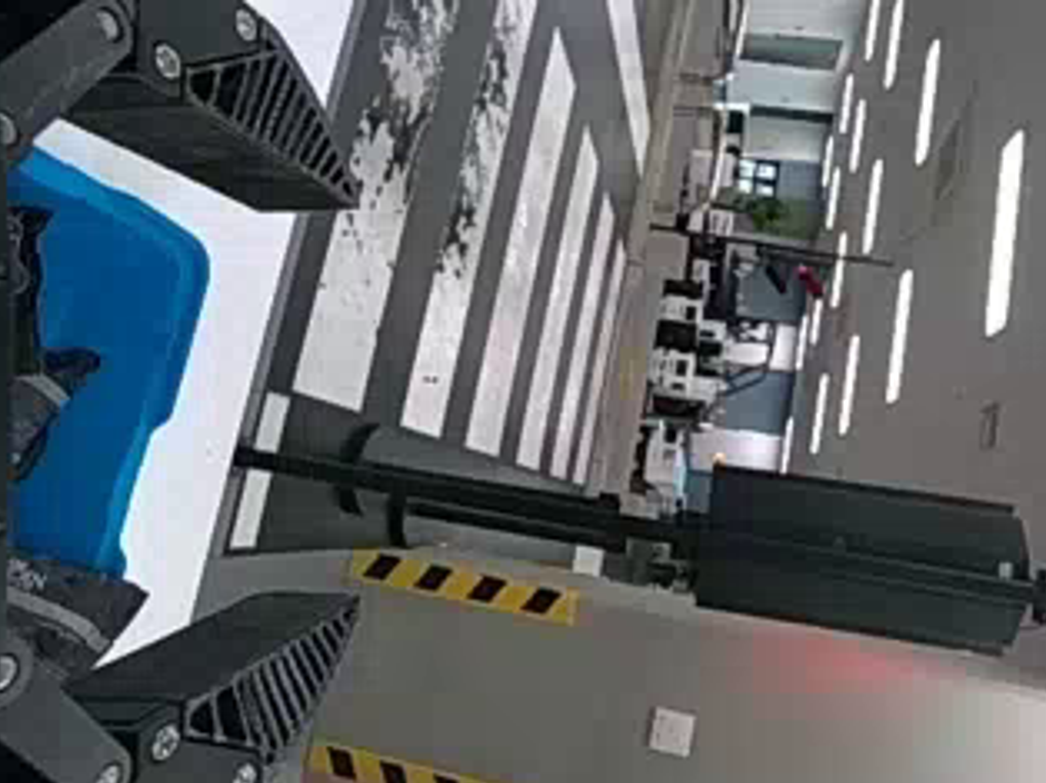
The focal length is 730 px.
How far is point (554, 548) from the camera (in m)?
5.868
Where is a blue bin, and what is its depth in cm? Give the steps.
Position in the image: (121, 258)
Edge pixels: (109, 187), (113, 573)
Apparent span = √((113 − 109)² + (573 − 187)²) = 386 px
Physical span ≈ 23.0 cm
Distance = focal length × physical span / apparent span = 730 × 23.0 / 386 = 43.5 cm
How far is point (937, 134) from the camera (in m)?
6.703
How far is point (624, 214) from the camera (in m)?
6.544
